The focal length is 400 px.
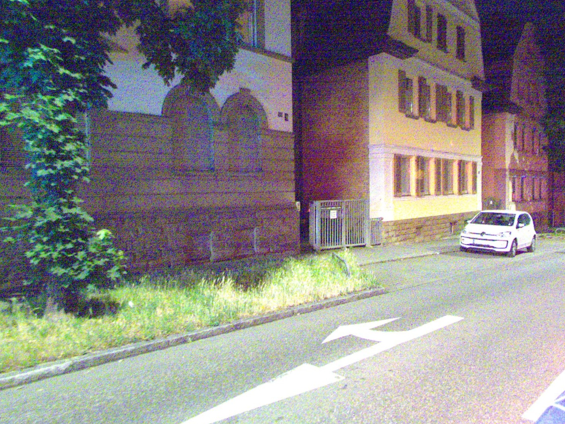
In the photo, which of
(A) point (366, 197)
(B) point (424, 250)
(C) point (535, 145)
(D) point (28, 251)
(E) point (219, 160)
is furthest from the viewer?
(C) point (535, 145)

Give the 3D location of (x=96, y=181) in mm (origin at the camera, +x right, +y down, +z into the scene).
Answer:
(-3534, -568, 7282)

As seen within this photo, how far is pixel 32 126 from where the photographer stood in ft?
13.5

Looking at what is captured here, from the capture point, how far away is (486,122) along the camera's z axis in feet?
81.3

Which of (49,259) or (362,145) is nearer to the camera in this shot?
(49,259)

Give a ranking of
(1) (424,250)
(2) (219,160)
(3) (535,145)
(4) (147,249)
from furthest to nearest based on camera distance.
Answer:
(3) (535,145), (1) (424,250), (2) (219,160), (4) (147,249)

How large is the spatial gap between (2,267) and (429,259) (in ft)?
34.4

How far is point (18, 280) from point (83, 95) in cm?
375

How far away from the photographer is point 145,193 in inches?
315

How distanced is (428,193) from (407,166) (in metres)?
1.43

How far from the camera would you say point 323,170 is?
16.7m

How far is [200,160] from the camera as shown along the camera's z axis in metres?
9.18

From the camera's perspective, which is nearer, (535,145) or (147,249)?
(147,249)

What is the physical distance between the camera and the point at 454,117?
19160 mm

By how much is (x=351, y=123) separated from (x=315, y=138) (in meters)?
1.80

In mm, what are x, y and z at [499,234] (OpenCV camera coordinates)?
(7005, 709, 13756)

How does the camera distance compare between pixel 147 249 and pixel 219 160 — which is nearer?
pixel 147 249

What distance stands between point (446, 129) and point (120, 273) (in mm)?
15520

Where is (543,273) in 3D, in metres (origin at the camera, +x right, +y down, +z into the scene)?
(6.10, 1.39, 10.09)

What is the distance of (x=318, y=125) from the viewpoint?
16708mm

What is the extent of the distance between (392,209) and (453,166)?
20.5 feet

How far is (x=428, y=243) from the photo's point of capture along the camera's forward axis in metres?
15.8

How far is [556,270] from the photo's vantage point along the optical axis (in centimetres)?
1065
